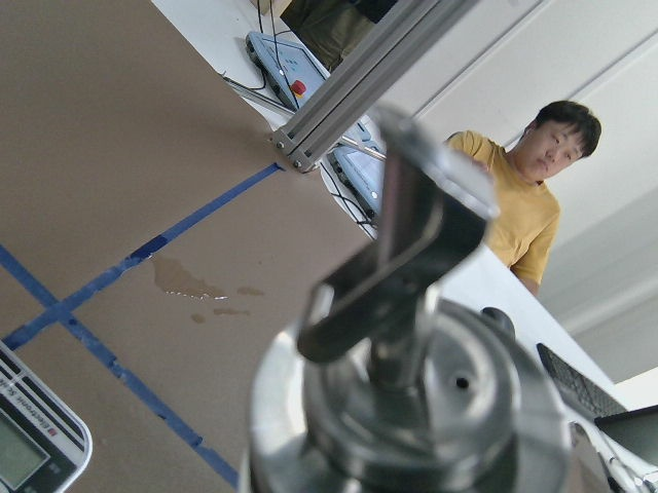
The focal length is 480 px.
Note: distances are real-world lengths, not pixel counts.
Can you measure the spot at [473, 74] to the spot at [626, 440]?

About 73.9 inches

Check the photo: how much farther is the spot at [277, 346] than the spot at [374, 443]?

About 1.5 inches

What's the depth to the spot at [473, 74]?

About 88.3 inches

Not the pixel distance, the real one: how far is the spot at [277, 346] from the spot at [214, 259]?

About 10.7 inches

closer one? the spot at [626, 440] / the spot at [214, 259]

The spot at [214, 259]

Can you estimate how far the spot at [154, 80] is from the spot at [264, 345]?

About 12.8 inches

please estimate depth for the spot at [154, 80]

About 20.9 inches

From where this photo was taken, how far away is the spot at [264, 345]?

About 16.4 inches

